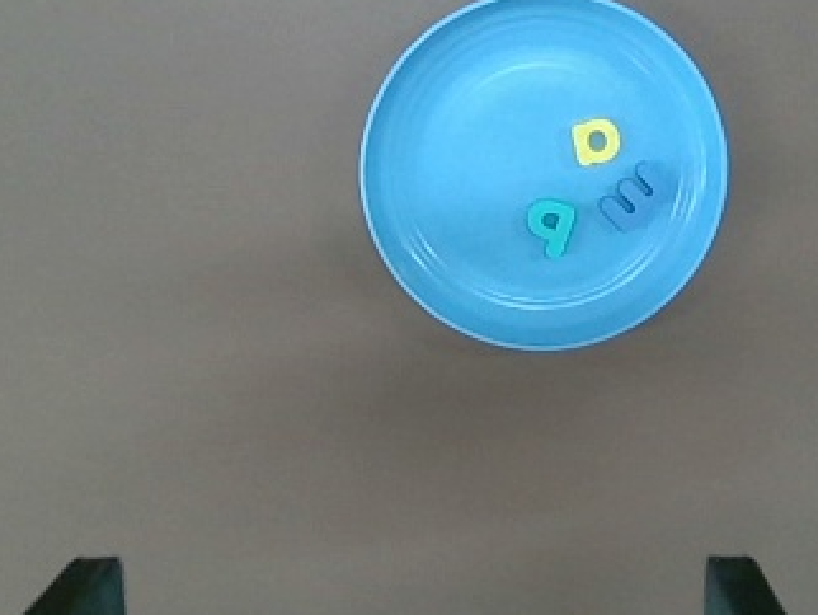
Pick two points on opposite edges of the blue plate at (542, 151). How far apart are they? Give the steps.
Real size ≈ 19.5 cm
Edges: (362, 170), (725, 170)
Apparent size = 725 - 362 = 363 px
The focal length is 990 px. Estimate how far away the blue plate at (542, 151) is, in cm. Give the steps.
Distance from the camera = focal length · real size / apparent size = 990 · 19.5 / 363 = 53.2 cm
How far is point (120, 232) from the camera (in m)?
0.56
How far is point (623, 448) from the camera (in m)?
0.58
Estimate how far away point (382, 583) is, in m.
0.60
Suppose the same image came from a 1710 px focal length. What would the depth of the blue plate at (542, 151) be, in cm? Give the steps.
Distance from the camera = focal length · real size / apparent size = 1710 · 19.5 / 363 = 91.9 cm
